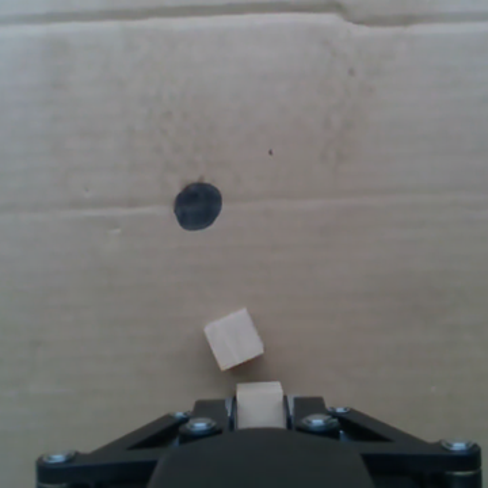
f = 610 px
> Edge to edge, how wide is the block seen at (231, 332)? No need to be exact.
20 mm.
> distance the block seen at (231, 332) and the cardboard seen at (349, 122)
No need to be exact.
109 mm.
